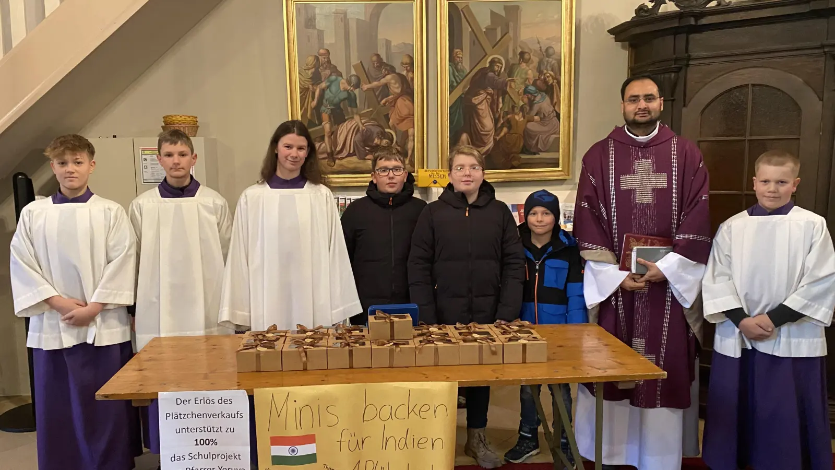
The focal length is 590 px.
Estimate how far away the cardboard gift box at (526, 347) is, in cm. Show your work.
Edge pixels: (502, 349), (547, 348)
Physical size ≈ 17.7 cm
Apparent size = √((547 − 502)² + (349 − 348)²) = 45 px
Distance from the camera = focal length × physical size ÷ apparent size = 590 × 17.7 ÷ 45 = 232.1 cm
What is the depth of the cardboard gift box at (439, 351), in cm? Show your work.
Edge pixels: (415, 351), (458, 351)
Physical size ≈ 17.1 cm
Apparent size = 458 − 415 = 43 px
Distance from the camera = focal length × physical size ÷ apparent size = 590 × 17.1 ÷ 43 = 234.6 cm
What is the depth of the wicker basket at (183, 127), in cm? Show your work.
Edge pixels: (161, 128), (197, 130)
Physical size ≈ 26.4 cm
Apparent size = √((197 − 161)² + (130 − 128)²) = 36 px
Distance from the camera = focal length × physical size ÷ apparent size = 590 × 26.4 ÷ 36 = 432.7 cm
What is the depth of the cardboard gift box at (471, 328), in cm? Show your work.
Edge pixels: (453, 329), (490, 329)
Physical size ≈ 16.1 cm
Apparent size = 490 − 453 = 37 px
Distance from the camera = focal length × physical size ÷ apparent size = 590 × 16.1 ÷ 37 = 256.7 cm
